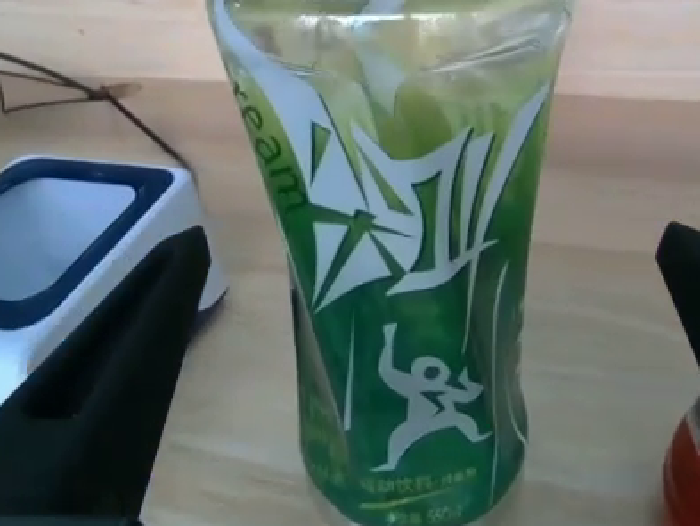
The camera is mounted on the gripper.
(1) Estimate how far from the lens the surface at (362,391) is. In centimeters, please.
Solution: About 13.1 centimeters.
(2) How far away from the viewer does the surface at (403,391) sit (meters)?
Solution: About 0.130 meters.
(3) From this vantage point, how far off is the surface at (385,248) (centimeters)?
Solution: About 10.7 centimeters.
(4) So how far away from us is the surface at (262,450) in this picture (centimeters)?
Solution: About 21.4 centimeters.
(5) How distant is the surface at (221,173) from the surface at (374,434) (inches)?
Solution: About 11.6 inches.
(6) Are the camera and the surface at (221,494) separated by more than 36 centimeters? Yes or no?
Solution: No.
